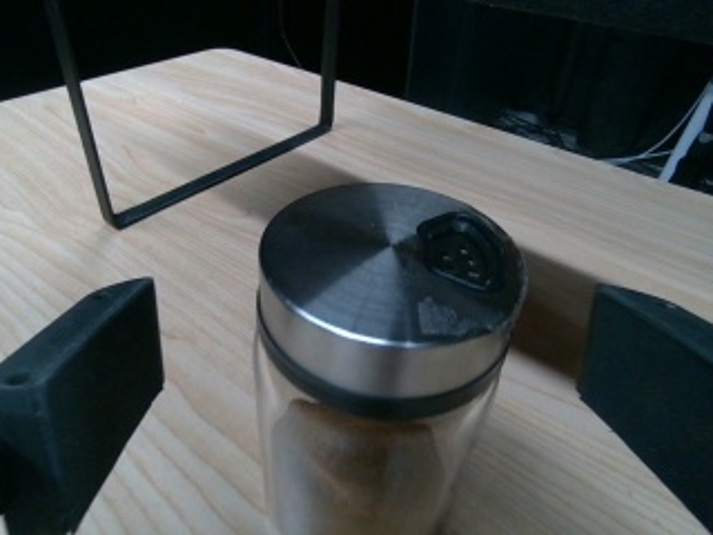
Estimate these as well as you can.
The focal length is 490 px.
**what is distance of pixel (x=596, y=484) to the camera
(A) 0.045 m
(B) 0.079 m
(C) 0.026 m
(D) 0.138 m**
D

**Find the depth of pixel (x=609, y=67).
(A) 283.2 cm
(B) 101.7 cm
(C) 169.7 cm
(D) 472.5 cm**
C

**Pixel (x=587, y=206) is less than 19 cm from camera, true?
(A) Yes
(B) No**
B

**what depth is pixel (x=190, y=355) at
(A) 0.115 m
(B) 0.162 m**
B

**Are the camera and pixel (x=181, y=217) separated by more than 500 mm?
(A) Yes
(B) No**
B

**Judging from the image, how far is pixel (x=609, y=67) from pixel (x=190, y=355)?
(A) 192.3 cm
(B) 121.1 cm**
A

